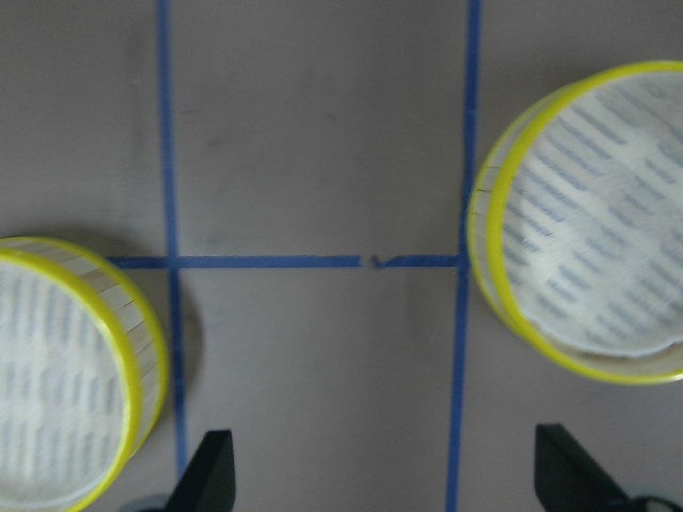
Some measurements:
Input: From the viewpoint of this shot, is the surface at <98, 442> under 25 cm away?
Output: nope
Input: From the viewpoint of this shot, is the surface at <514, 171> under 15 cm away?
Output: nope
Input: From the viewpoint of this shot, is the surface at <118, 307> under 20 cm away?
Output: nope
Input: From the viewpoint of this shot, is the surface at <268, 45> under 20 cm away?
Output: nope
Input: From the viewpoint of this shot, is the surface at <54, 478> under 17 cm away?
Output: nope
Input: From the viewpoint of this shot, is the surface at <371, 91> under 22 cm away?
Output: nope
